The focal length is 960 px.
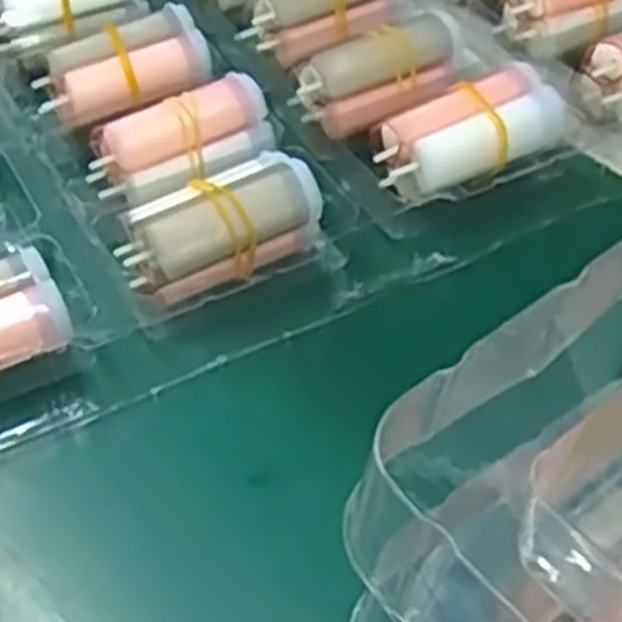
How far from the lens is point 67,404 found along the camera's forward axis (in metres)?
0.297

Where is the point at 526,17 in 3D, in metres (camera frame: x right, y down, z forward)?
(0.089, -0.123, 0.418)

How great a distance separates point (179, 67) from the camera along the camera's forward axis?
1.245 ft

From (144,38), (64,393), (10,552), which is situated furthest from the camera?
(144,38)

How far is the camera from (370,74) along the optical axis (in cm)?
37.9

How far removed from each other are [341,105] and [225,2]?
10.5cm

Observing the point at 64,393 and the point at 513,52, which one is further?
the point at 513,52

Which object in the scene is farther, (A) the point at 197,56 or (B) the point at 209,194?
(A) the point at 197,56

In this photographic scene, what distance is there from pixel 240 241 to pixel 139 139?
60 millimetres

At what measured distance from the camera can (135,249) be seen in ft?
1.031

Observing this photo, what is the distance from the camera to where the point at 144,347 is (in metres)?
0.316

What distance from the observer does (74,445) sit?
292mm

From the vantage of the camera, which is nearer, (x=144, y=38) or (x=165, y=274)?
(x=165, y=274)

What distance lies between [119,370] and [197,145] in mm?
93

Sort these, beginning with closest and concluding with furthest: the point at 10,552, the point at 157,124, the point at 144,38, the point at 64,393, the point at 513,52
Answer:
the point at 10,552, the point at 64,393, the point at 157,124, the point at 144,38, the point at 513,52

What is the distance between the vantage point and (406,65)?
0.383 m

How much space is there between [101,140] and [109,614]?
0.563 feet

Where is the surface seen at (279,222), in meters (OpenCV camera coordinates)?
(-0.011, -0.030, 0.322)

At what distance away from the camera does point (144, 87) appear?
0.376m

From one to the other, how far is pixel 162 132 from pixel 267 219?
0.058 m

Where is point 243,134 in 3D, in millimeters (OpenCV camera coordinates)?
(-26, -66, 359)

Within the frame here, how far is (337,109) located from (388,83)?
0.075ft

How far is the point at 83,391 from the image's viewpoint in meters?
0.301
